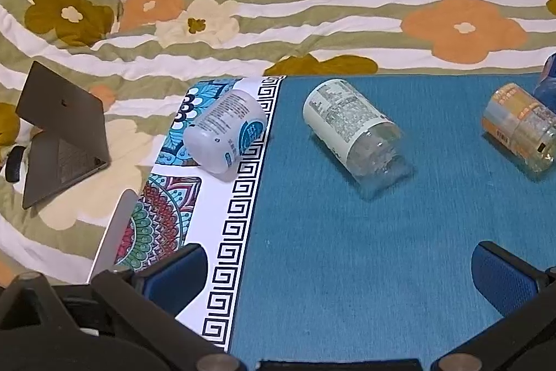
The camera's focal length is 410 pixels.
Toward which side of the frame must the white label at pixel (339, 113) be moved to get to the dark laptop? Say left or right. left
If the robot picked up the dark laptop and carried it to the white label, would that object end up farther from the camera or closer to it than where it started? closer
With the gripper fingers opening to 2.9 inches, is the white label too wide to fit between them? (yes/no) no
